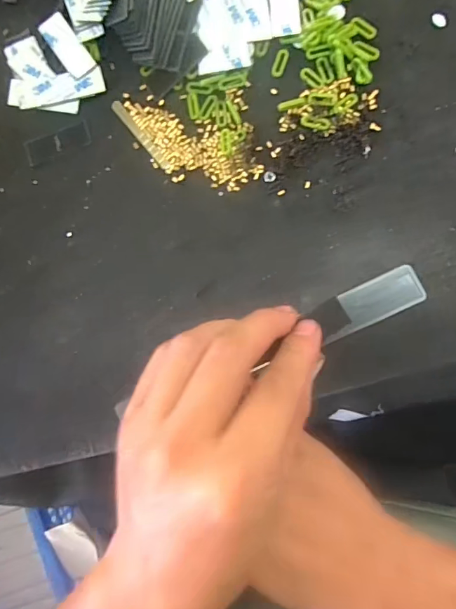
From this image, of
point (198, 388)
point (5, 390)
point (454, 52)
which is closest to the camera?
point (198, 388)

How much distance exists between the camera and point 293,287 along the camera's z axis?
11.38 inches

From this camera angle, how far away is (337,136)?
0.925 ft

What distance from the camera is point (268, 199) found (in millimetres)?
288

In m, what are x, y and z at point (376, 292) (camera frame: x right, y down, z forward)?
(0.089, -0.008, 0.254)

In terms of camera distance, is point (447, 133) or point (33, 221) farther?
point (33, 221)

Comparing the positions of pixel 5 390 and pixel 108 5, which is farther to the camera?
pixel 5 390

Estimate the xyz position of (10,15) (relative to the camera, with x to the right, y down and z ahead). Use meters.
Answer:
(-0.169, -0.225, 0.302)

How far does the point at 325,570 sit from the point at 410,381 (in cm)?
22.0

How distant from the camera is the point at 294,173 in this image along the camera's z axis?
0.285 meters

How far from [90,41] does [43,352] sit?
0.233 m

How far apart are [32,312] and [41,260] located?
4.1 cm

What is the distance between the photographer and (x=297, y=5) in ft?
0.925

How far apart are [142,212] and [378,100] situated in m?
0.182

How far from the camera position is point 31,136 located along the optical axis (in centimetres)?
30.1

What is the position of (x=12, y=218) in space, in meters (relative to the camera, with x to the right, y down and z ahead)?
(-0.166, -0.067, 0.308)

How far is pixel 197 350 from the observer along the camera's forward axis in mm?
188

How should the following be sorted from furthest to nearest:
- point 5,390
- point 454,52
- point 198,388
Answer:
point 5,390, point 454,52, point 198,388

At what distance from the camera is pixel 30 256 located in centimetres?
30.6

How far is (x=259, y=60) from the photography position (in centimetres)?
28.7

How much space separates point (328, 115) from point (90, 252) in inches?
7.74

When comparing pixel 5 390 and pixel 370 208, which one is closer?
pixel 370 208

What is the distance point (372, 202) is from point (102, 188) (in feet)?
0.640
